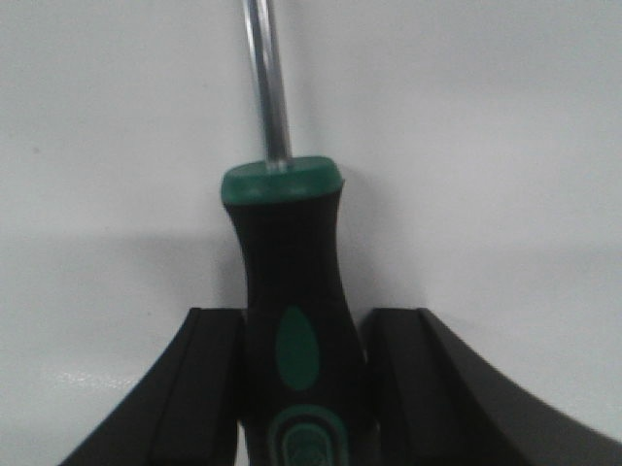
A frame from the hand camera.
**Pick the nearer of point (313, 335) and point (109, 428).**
point (109, 428)

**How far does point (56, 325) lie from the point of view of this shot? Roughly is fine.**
130 millimetres

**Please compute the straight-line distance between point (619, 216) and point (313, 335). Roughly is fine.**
127 millimetres

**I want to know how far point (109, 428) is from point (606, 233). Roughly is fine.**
114 millimetres

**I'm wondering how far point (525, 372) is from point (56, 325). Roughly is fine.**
124 millimetres

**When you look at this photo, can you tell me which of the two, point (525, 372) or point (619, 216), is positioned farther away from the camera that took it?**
point (619, 216)

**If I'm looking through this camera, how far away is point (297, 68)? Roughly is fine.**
108 millimetres

